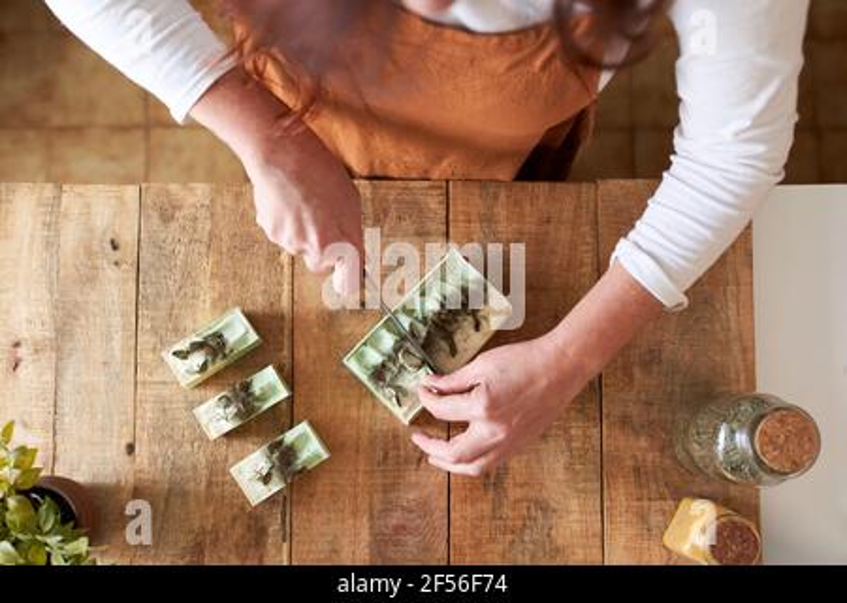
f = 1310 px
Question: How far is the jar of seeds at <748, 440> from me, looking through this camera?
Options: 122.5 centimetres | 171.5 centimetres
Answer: 171.5 centimetres

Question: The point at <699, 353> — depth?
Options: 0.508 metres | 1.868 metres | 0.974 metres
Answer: 1.868 metres

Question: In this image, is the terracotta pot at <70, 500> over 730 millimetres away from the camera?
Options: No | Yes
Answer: Yes

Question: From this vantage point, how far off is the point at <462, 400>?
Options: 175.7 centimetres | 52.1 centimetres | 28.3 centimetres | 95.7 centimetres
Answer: 175.7 centimetres

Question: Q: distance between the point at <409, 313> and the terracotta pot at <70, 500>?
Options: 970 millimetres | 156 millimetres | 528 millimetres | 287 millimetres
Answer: 528 millimetres

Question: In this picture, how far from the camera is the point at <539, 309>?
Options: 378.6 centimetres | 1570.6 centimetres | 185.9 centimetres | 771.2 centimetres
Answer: 185.9 centimetres

